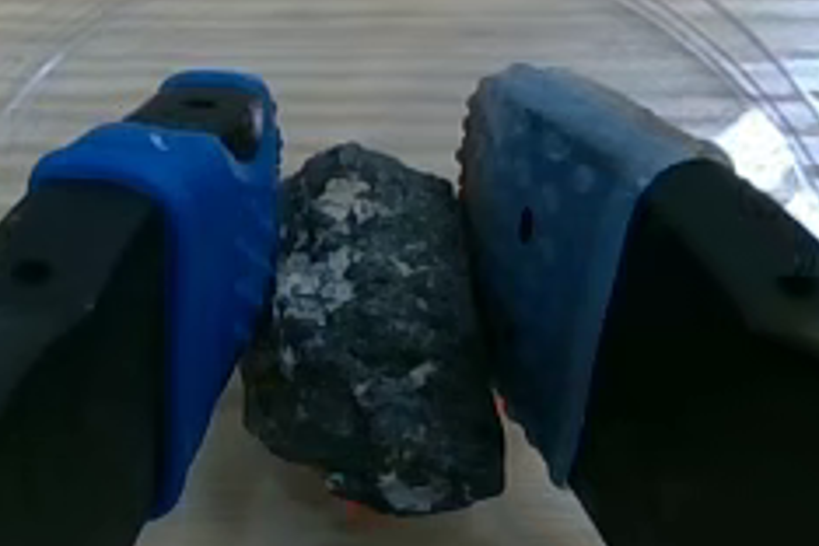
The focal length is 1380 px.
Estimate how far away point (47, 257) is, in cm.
10.5
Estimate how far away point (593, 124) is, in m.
0.122
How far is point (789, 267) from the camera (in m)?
0.100
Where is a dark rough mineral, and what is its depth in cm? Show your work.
Pixel: (362, 372)
Edges: (251, 355), (475, 313)
Span in pixels = √((475 - 251)² + (355 - 313)²) = 228 px
Actual span ≈ 2.2 cm
Depth = focal length × actual span / span in pixels = 1380 × 2.2 / 228 = 13.3 cm
